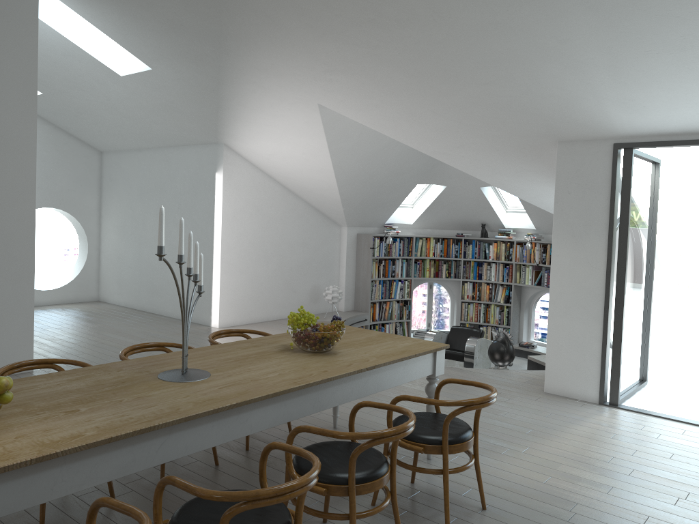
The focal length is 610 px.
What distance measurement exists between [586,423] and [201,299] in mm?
5645

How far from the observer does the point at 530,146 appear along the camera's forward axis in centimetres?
608

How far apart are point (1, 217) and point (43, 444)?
4.28 m

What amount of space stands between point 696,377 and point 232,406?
6049 mm

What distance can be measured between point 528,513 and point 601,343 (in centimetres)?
260

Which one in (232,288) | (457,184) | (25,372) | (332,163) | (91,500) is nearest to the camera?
(91,500)

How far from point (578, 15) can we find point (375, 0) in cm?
151

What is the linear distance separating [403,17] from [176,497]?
379cm

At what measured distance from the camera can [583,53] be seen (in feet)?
15.0

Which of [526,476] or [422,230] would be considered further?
[422,230]

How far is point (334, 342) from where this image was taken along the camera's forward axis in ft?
12.0

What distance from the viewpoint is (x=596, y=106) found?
5133 mm

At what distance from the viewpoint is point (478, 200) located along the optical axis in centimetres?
1046

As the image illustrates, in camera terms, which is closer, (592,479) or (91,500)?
(91,500)

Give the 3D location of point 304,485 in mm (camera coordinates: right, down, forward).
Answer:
(-156, 845, 2115)

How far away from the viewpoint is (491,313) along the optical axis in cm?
1096

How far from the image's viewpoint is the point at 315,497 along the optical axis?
11.6ft

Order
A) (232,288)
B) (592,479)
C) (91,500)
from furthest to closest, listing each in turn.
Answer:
(232,288), (592,479), (91,500)

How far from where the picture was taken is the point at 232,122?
7706 millimetres

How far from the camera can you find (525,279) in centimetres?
1060

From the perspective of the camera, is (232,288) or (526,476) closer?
(526,476)

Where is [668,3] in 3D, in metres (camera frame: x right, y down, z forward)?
(2.05, -1.55, 3.88)

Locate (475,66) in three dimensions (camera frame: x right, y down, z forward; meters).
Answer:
(1.06, -1.50, 5.11)
